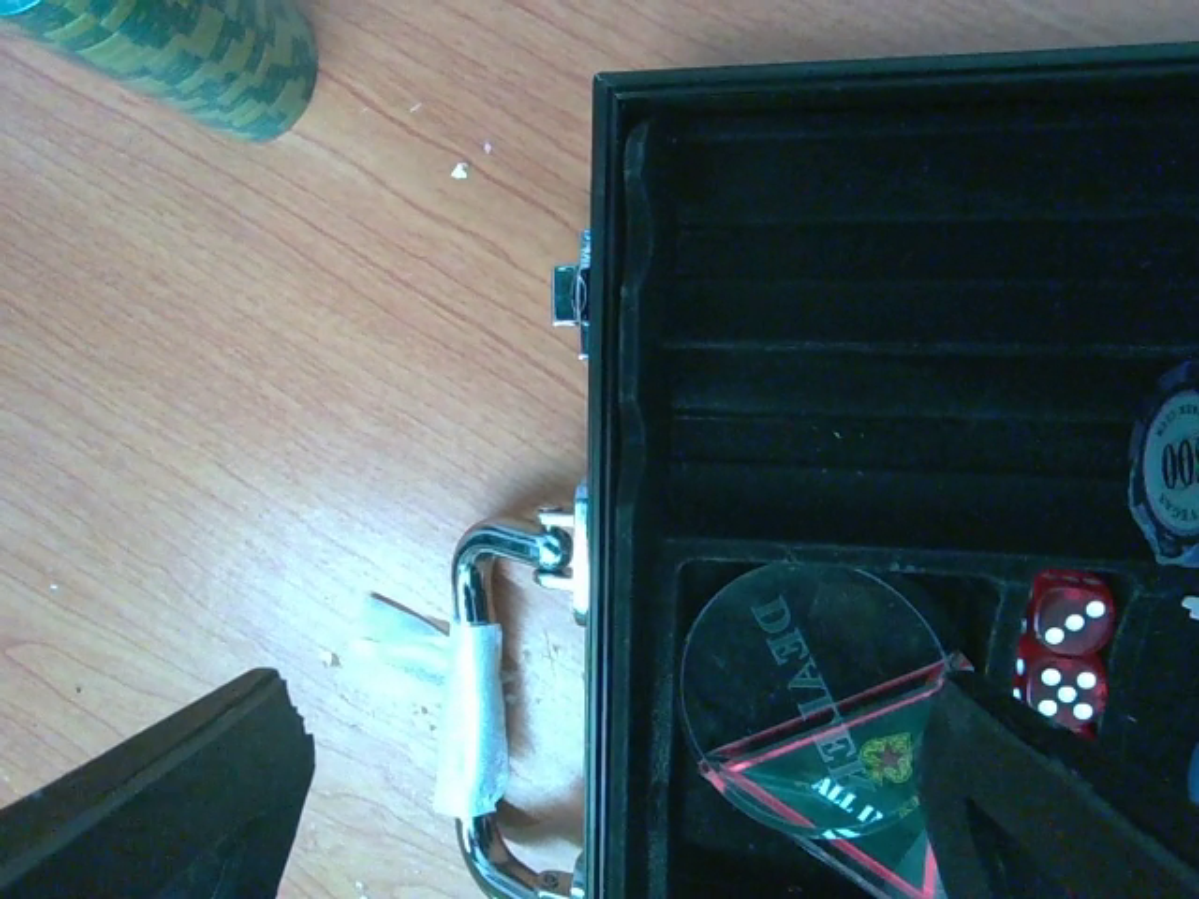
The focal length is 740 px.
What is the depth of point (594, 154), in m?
0.148
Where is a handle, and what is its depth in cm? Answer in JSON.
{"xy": [544, 544], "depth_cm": 16.9}
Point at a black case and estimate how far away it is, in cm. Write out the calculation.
Location: (892, 289)
Opposite edges: (591, 471), (1126, 471)
Size in the image = 1126 − 591 = 535 px
Physical size ≈ 11.8 cm
Depth = focal length × physical size ÷ size in the image = 740 × 11.8 ÷ 535 = 16.3 cm
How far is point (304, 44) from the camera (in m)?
0.186
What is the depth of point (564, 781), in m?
0.202
